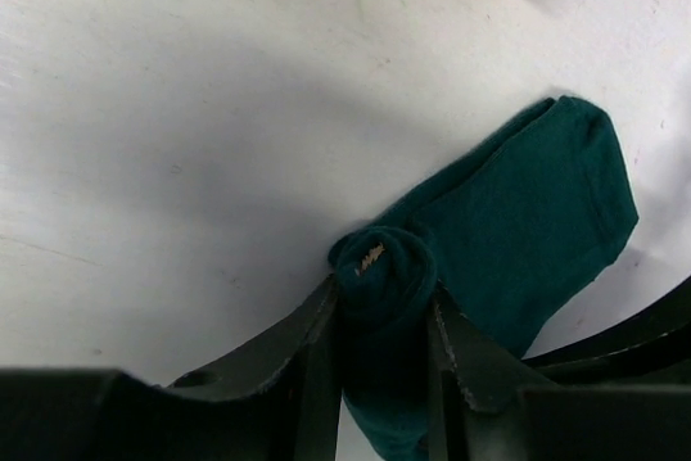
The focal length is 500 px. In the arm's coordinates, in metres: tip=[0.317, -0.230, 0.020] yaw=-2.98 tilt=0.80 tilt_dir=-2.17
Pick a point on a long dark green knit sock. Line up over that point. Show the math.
Long dark green knit sock: at (524, 218)
Spot straight below the gripper: (386, 287)
Gap right in the image ~ 0.061 m
Gap up in the image ~ 0.010 m
Image right, in the arm's axes = (cos(yaw), sin(yaw)) = (cos(-2.98), sin(-2.98)) = (-0.987, -0.161)
Image up, in the arm's axes = (-sin(yaw), cos(yaw)) = (0.161, -0.987)
Move = gap right * image right + gap up * image up = 0.061 * (-0.987, -0.161) + 0.010 * (0.161, -0.987) = (-0.059, -0.020) m
Goal = tip + move = (0.317, -0.230) + (-0.059, -0.020) = (0.258, -0.250) m
Length of the move = sqrt((-0.059)**2 + (-0.020)**2) = 0.062 m
Lined up already (within 0.02 m)? 0.062 >= 0.02, so no
